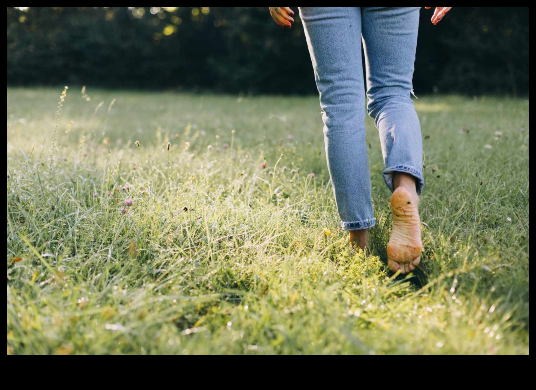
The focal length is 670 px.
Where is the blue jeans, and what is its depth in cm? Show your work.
Position in the image: (349, 97)
Edge pixels: (361, 7), (372, 226)
Size in pixels = √((372 − 361)² + (226 − 7)²) = 219 px
Physical size ≈ 61.0 cm
Distance = focal length × physical size ÷ size in pixels = 670 × 61.0 ÷ 219 = 186.6 cm
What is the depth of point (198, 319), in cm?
161.5
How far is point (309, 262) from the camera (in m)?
1.791
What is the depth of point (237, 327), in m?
1.560
